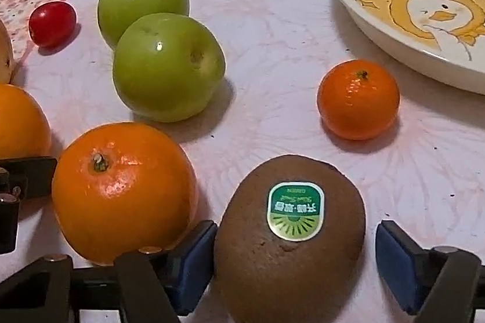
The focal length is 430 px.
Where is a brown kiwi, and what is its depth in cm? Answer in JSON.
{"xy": [283, 290], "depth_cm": 12.7}
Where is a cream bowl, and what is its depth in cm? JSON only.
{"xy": [480, 4], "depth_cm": 26.2}
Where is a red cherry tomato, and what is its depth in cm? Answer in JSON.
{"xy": [51, 25], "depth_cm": 25.1}
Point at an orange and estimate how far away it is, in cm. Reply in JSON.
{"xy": [125, 190], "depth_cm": 14.1}
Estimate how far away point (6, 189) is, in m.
0.13
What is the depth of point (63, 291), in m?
0.07
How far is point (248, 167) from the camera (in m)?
0.19
